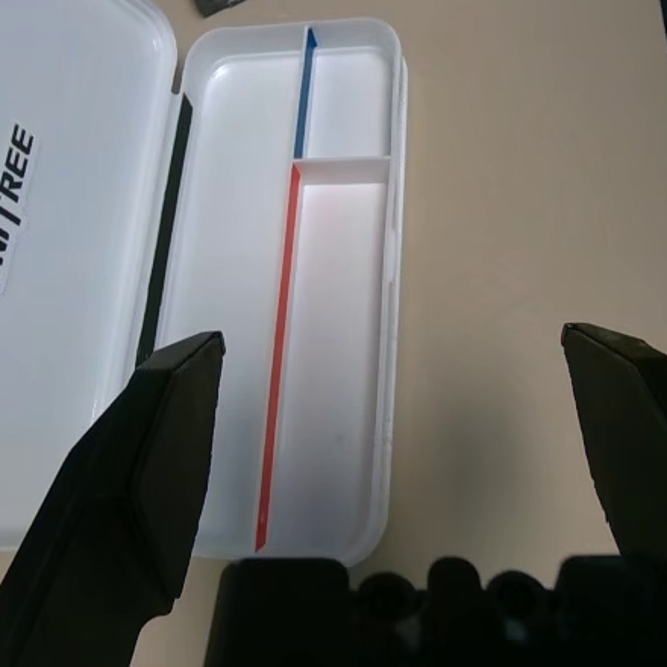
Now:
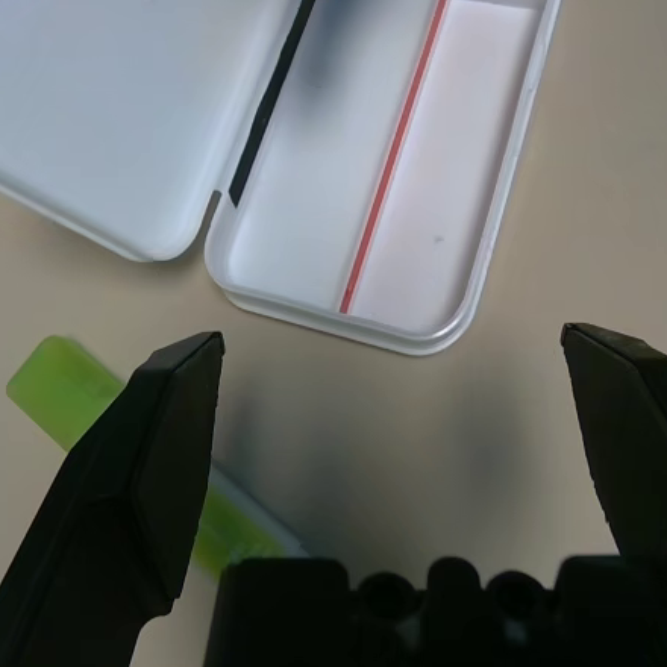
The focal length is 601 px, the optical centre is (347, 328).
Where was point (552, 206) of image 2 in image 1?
[440, 382]
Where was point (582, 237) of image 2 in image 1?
[475, 408]
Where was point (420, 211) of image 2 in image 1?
[315, 416]
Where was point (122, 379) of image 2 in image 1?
hidden
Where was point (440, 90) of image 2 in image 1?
[310, 284]
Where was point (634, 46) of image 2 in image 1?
[484, 198]
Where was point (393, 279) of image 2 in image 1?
[302, 495]
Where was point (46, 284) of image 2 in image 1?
out of view
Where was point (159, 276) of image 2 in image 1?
hidden
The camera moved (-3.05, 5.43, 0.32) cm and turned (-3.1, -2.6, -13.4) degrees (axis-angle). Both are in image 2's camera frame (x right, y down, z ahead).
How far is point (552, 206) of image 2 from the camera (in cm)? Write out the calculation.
In image 1: (440, 382)
Lens distortion: small
Without the rotation = (440, 382) rotated by (3.1, 2.6, 13.4) degrees = (456, 373)
Disparity in y = 373 - 206 = 167 px
Pixels from centre = 373 - 328 = 45 px
Depth = (focal length * move down - pixels from centre * move ahead) / disparity = (601 * 5.43 - 45 * 0.32) / 167 = (3263.43 - 14.4) / 167 = 3249.03 / 167 = 19.5 cm
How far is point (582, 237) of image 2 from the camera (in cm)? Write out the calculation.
In image 1: (475, 408)
Lens distortion: small
Without the rotation = (475, 408) rotated by (3.1, 2.6, 13.4) degrees = (484, 407)
Disparity in y = 407 - 237 = 170 px
Pixels from centre = 407 - 328 = 79 px
Depth = (focal length * move down - pixels from centre * move ahead) / disparity = (601 * 5.43 - 79 * 0.32) / 170 = (3263.43 - 25.28) / 170 = 3238.15 / 170 = 19.0 cm
